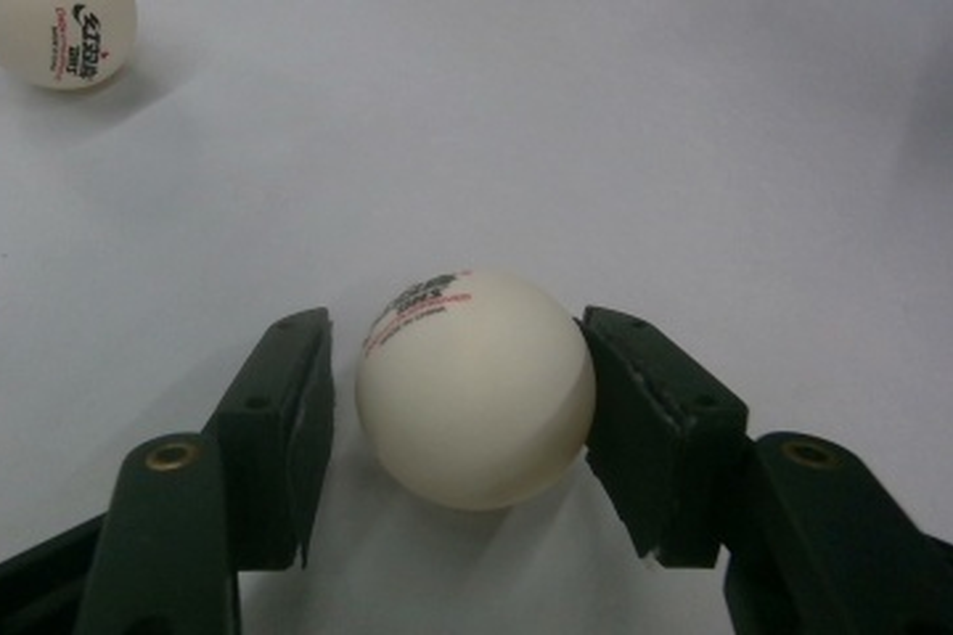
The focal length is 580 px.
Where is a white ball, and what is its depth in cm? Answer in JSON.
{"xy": [475, 371], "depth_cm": 7.2}
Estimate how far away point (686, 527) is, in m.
0.069
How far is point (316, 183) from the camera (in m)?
0.149
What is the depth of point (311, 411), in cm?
7.9
